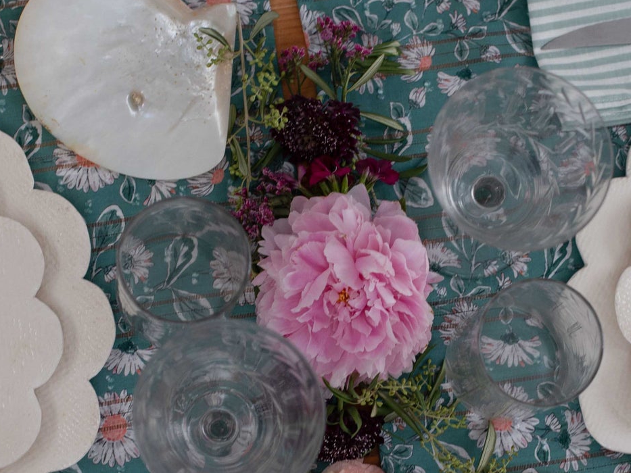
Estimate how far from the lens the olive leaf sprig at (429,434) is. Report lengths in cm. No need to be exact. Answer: 68 centimeters from the camera.
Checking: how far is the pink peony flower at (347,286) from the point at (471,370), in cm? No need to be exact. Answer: Close to 11 centimeters.
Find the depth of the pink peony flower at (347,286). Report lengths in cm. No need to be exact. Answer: It's roughly 60 centimeters from the lens.
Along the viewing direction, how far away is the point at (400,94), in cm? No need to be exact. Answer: 70 centimeters.
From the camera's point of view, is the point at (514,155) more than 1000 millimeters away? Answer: No.
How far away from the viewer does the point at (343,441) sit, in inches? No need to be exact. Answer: Estimated at 26 inches.
